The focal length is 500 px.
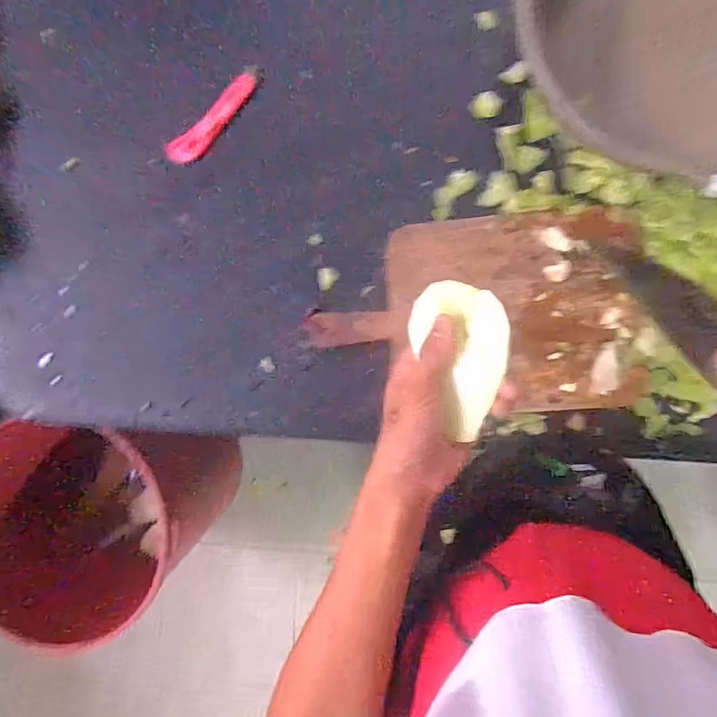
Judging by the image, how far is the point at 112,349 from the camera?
0.719 m

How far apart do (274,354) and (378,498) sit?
1.138ft

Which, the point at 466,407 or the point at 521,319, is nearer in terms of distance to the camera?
the point at 466,407

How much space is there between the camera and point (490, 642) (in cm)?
30.8

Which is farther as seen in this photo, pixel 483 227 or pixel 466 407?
pixel 483 227

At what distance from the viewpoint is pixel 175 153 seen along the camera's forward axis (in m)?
0.647

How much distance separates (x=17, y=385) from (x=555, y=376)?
0.709 meters

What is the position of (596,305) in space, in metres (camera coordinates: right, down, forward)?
(0.273, -0.061, 0.578)

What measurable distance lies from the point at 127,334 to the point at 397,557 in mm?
547

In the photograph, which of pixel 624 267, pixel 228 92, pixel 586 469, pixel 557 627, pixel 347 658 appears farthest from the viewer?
pixel 228 92

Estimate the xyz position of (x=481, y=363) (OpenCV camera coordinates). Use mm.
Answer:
(85, 4, 348)

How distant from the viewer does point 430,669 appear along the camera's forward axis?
0.363 m

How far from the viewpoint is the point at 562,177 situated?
0.611 m

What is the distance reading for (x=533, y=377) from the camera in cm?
59.8

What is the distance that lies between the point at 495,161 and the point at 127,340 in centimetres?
56.1

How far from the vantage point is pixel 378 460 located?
360 mm

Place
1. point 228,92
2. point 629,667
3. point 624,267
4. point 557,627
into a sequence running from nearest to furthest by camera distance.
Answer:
point 629,667
point 557,627
point 624,267
point 228,92

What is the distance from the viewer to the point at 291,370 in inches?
26.05

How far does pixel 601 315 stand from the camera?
0.578 metres

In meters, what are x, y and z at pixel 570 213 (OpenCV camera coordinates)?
(0.246, -0.169, 0.587)

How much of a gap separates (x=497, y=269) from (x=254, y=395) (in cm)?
34.8

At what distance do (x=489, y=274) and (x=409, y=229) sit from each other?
0.363ft
